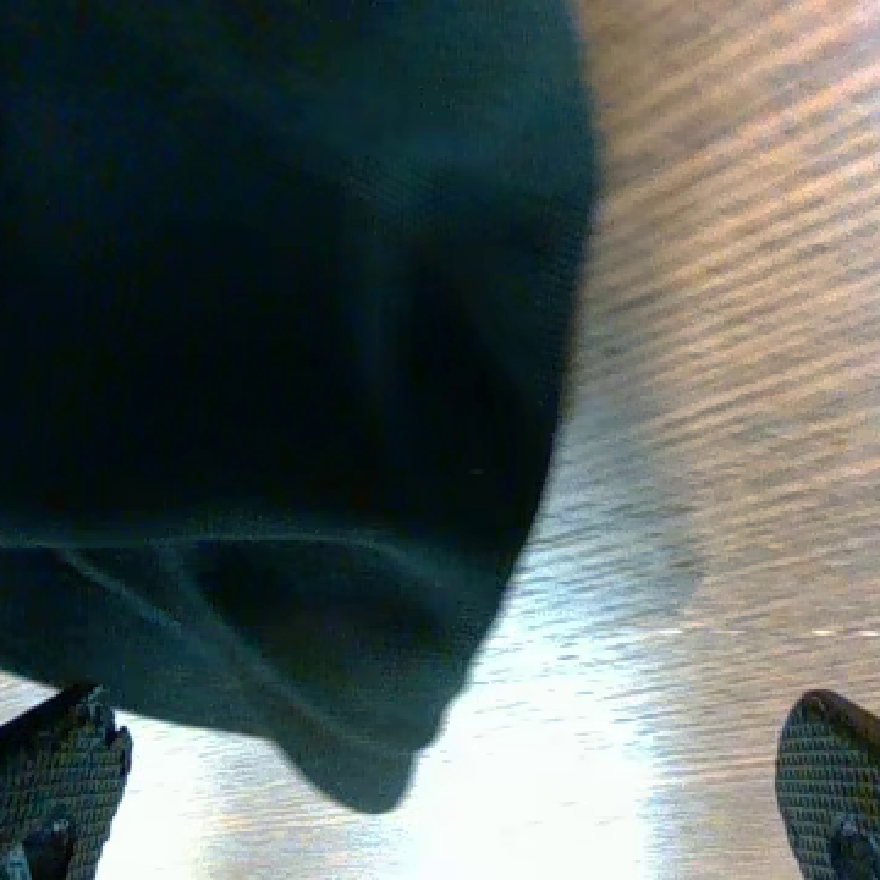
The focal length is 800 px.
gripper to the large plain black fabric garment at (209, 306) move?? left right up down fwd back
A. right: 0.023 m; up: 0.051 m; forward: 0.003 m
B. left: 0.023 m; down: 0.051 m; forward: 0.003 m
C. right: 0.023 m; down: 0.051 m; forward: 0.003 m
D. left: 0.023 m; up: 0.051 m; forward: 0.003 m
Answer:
D
